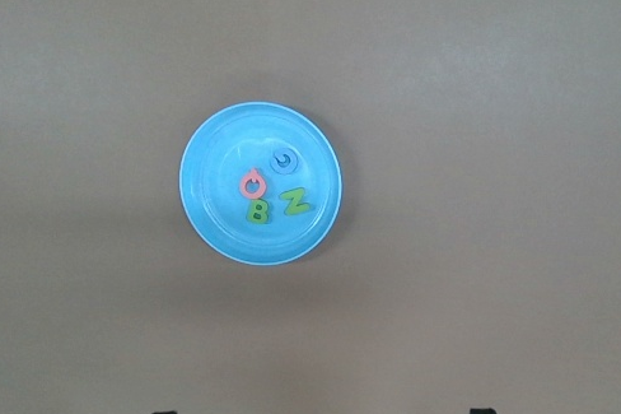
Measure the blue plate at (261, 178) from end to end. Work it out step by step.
Physical size ≈ 19.7 cm
Opposite edges: (260, 102), (260, 264)
Size in pixels = 264 − 102 = 162 px
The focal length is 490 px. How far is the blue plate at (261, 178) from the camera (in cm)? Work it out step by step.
Depth = focal length × physical size ÷ size in pixels = 490 × 19.7 ÷ 162 = 59.6 cm
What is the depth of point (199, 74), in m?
0.59
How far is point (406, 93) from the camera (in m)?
0.59
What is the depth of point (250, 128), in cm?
59.9
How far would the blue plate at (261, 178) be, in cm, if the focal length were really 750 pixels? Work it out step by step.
Depth = focal length × physical size ÷ size in pixels = 750 × 19.7 ÷ 162 = 91.2 cm
